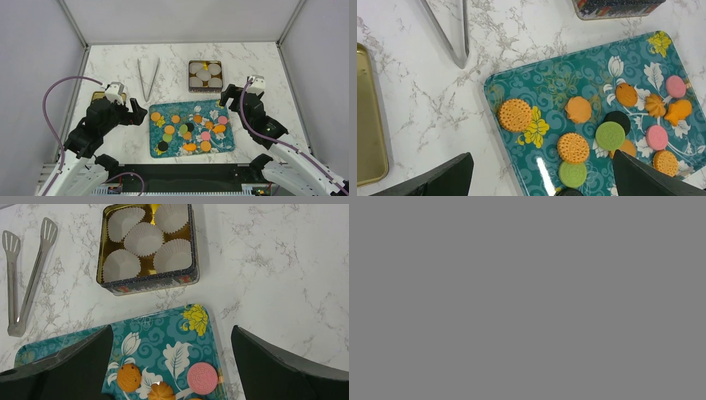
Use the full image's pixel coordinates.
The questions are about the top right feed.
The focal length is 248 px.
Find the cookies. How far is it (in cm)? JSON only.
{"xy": [573, 147], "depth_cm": 36.2}
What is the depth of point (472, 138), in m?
0.337
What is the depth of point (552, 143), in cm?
36.9
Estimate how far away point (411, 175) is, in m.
0.305
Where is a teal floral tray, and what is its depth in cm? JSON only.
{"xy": [528, 95], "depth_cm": 37.1}
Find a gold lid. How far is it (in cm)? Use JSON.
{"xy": [357, 114], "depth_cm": 29.1}
